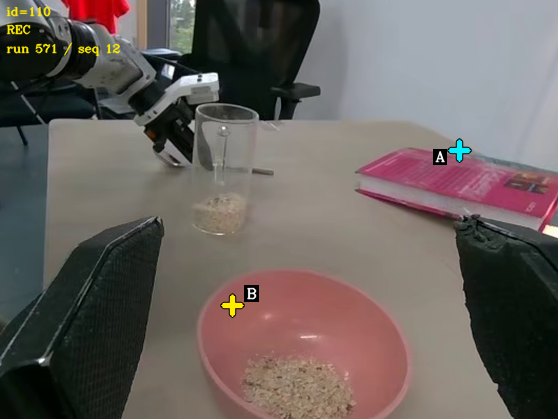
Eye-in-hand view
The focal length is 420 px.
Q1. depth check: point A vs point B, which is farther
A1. It's point A.

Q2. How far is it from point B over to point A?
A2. Straight line: 684 millimetres.

